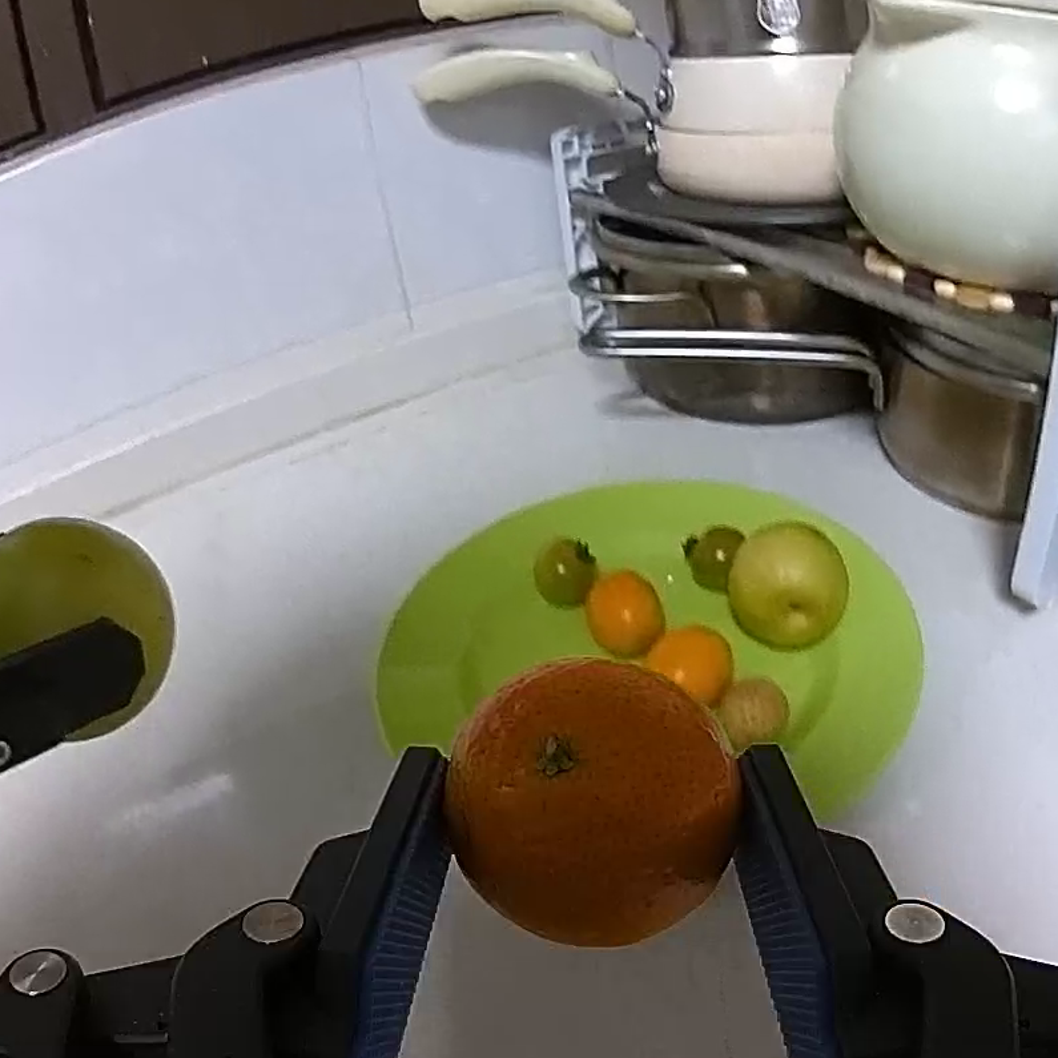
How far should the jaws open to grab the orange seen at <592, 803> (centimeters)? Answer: 3.9 cm
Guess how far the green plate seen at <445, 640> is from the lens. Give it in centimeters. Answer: 34.9 cm
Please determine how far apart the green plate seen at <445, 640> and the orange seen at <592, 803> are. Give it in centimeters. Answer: 26.0 cm
